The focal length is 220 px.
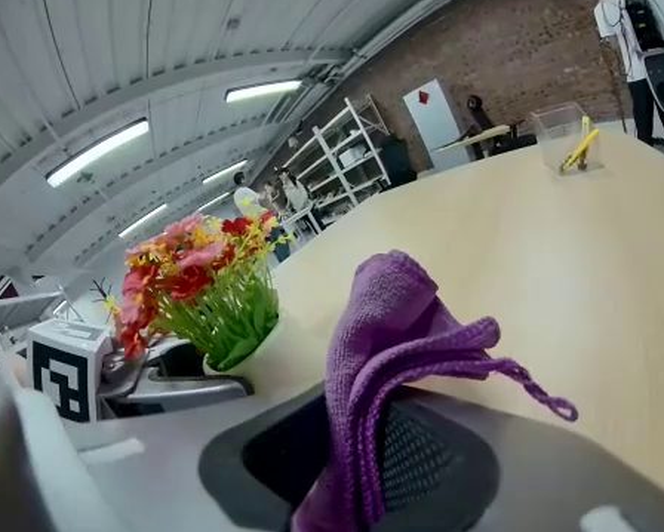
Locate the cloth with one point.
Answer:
(384, 343)

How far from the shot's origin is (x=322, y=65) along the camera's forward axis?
134.75 inches

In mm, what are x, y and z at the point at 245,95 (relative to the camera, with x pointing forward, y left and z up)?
(2658, 1258, 2385)

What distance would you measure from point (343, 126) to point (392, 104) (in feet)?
3.897

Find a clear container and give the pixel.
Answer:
(569,137)

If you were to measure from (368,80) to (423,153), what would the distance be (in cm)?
174.4

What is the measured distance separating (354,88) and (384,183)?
2.040m

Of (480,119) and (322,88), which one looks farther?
(322,88)

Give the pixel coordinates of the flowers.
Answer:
(199, 267)

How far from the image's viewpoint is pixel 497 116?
2.415 meters

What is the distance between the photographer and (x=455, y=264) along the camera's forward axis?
0.267 meters

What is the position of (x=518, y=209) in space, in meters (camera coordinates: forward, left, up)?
(0.283, -0.293, 0.093)

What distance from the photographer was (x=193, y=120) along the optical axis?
313.4 centimetres

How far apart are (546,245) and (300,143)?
5980mm

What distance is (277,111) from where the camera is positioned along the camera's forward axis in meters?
4.314

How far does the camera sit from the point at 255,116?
4371 millimetres

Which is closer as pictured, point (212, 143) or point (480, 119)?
point (480, 119)

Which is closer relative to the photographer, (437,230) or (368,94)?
(437,230)

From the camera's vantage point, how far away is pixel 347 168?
4395 millimetres

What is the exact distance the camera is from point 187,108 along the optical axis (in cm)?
272.1
